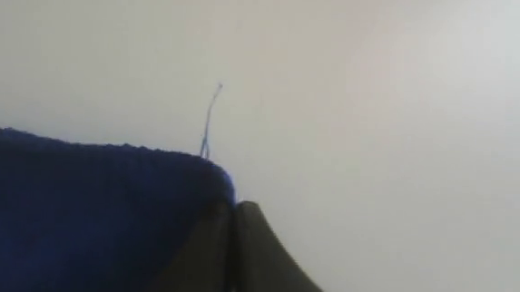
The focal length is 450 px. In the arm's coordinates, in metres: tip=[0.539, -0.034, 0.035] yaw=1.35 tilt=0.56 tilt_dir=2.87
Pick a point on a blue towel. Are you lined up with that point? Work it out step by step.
Blue towel: pixel (57, 230)
Going straight down, the gripper lands at: (227, 236)
Offset right in the picture ≈ -0.053 m
Offset up in the picture ≈ 0.002 m
Picture right, in the arm's axes = (cos(yaw), sin(yaw)) = (cos(1.35), sin(1.35)) = (0.219, 0.976)
Picture up, in the arm's axes = (-sin(yaw), cos(yaw)) = (-0.976, 0.219)
Move = offset right × picture right + offset up × picture up = -0.053 × (0.219, 0.976) + 0.002 × (-0.976, 0.219) = (-0.014, -0.051) m
Target = tip + move = (0.539, -0.034) + (-0.014, -0.051) = (0.525, -0.085) m
Length of the move = √((-0.014)² + (-0.051)²) = 0.053 m
Lined up (within 0.02 m)? 0.053 ≥ 0.02, so no
